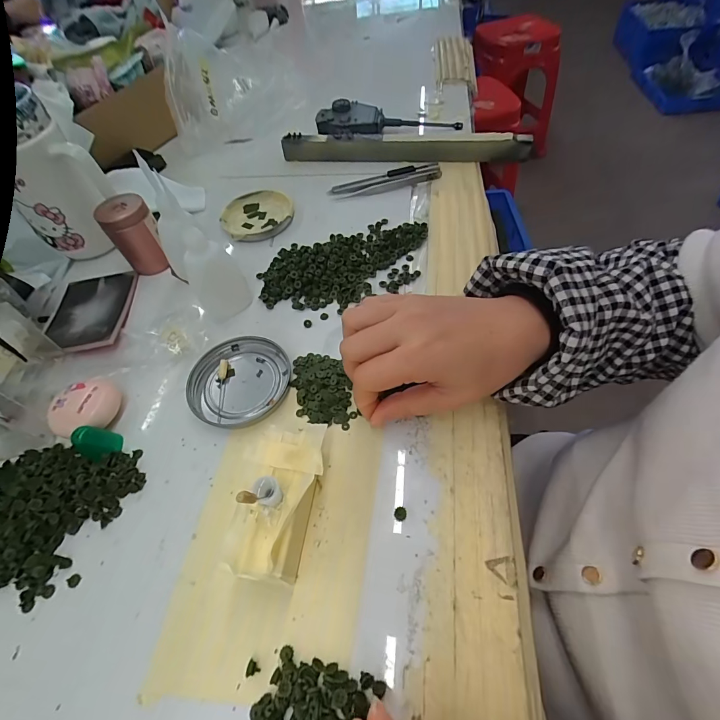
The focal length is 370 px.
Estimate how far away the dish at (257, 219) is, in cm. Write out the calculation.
Edge pixels: (220, 222), (294, 208)
Physical size: about 8.4 cm
Apparent size = sqrt((294 - 220)^2 + (222 - 208)^2) = 75 px
Distance = focal length * physical size / apparent size = 370 * 8.4 / 75 = 41.4 cm
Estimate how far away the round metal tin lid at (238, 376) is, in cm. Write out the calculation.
Edge pixels: (186, 382), (290, 382)
Physical size: about 8.1 cm
Apparent size = 290 - 186 = 104 px
Distance = focal length * physical size / apparent size = 370 * 8.1 / 104 = 28.8 cm
